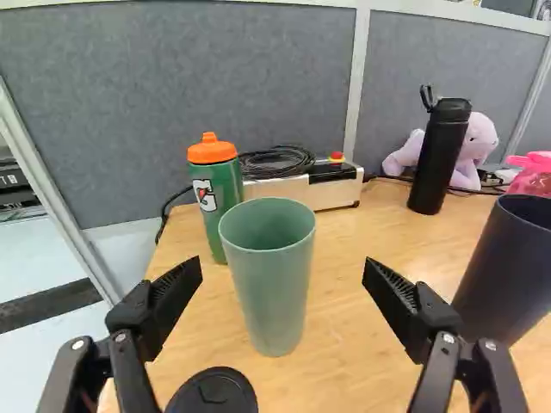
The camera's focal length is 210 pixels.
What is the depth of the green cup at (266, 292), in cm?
24.1
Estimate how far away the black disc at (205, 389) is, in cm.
22.1
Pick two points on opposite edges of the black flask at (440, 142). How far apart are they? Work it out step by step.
Real size ~ 25.1 cm
Edges: (432, 214), (446, 98)
Size in pixels = sqrt((446 - 432)**2 + (214 - 98)**2) = 117 px
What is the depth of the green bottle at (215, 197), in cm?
31.5
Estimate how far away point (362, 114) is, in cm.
65.7
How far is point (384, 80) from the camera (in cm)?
62.5
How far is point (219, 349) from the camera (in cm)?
25.1
